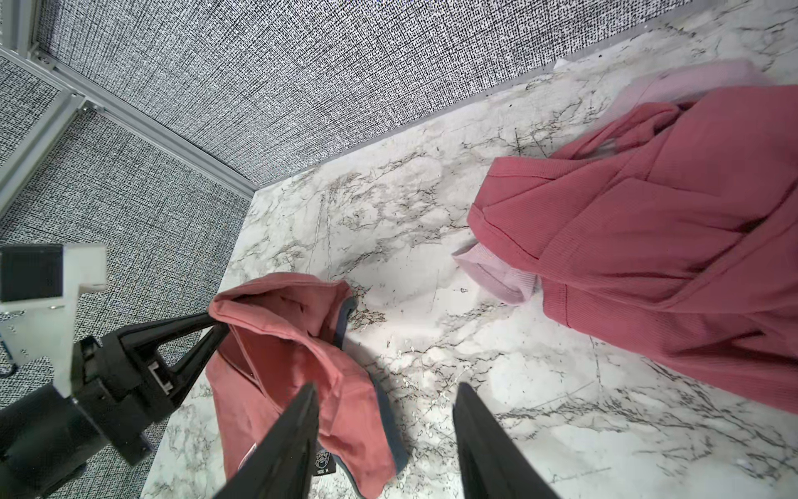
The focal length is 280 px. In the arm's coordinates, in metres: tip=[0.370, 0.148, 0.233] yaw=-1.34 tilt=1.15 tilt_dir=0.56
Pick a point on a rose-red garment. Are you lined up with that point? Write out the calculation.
Rose-red garment: at (655, 234)
Going straight down, the gripper lands at: (528, 417)
Error right in the image ~ 0.118 m
Error up in the image ~ 0.089 m
Image right, in the arm's axes = (cos(yaw), sin(yaw)) = (cos(-1.34), sin(-1.34)) = (0.229, -0.973)
Image up, in the arm's axes = (-sin(yaw), cos(yaw)) = (0.973, 0.229)
Move = error right * image right + error up * image up = 0.118 * (0.229, -0.973) + 0.089 * (0.973, 0.229) = (0.114, -0.094) m
Target = tip + move = (0.370, 0.148) + (0.114, -0.094) = (0.484, 0.054) m
Distance to move = sqrt(0.114**2 + (-0.094)**2) = 0.148 m
Lined up (within 0.02 m)? 0.148 >= 0.02, so no
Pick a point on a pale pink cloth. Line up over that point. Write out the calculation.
Pale pink cloth: at (683, 84)
Going straight down, the gripper lands at: (528, 417)
Error right in the image ~ 0.204 m
Error up in the image ~ 0.241 m
Image right, in the arm's axes = (cos(yaw), sin(yaw)) = (cos(-1.34), sin(-1.34)) = (0.229, -0.973)
Image up, in the arm's axes = (-sin(yaw), cos(yaw)) = (0.973, 0.229)
Move = error right * image right + error up * image up = 0.204 * (0.229, -0.973) + 0.241 * (0.973, 0.229) = (0.281, -0.143) m
Target = tip + move = (0.370, 0.148) + (0.281, -0.143) = (0.651, 0.005) m
Distance to move = sqrt(0.281**2 + (-0.143)**2) = 0.315 m
Already lined up (within 0.02 m)? 0.315 >= 0.02, so no
